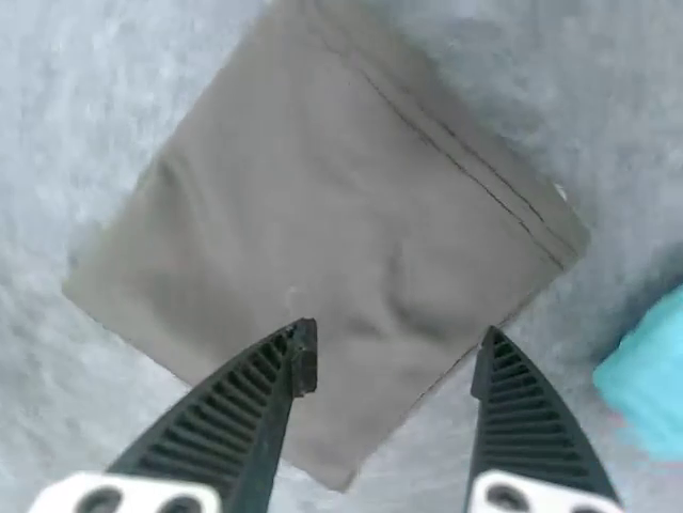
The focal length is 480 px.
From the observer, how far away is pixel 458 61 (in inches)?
7.57

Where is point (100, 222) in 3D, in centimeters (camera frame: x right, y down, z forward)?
(-11.3, -1.5, 21.7)

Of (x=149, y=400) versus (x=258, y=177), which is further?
(x=149, y=400)

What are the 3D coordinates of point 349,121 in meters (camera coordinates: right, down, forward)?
(-0.001, -0.057, 0.201)

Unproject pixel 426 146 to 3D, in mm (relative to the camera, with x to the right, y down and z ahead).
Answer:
(31, -46, 203)

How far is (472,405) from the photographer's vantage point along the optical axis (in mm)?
239

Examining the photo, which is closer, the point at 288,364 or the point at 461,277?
the point at 288,364

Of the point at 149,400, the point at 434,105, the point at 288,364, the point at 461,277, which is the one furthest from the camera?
the point at 149,400

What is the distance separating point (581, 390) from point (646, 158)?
0.112 m

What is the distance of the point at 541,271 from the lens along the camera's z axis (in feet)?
0.713

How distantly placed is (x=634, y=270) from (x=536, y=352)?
0.185ft

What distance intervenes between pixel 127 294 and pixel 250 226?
0.069 metres

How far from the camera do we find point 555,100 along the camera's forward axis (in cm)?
19.5

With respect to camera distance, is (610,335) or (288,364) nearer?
(288,364)

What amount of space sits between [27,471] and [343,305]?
20.1cm

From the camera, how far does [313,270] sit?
8.70 inches

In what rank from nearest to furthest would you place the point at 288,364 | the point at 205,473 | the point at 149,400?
the point at 205,473 < the point at 288,364 < the point at 149,400

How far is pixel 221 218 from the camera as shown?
8.46 inches

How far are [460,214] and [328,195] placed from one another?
0.192 ft

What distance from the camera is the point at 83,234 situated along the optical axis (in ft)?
0.718

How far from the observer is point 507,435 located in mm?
89

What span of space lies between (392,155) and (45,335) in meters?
0.187

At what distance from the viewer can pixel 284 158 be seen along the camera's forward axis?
0.676 feet
